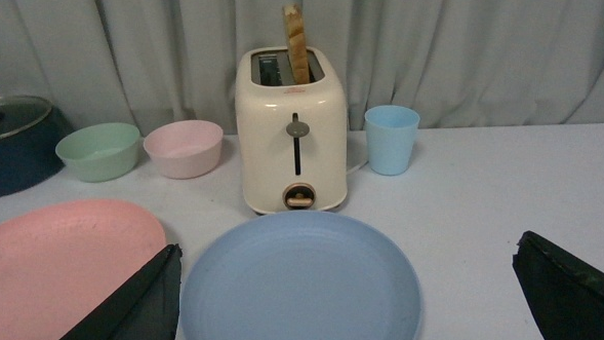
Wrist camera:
Q1. How far should the end effector advance along its axis to be level with the cream toaster at column 291, row 123 (centimetres)?
A1. 31.0

Q2. If you want to line up with the cream toaster at column 291, row 123, is it a left or a right move?
A2. left

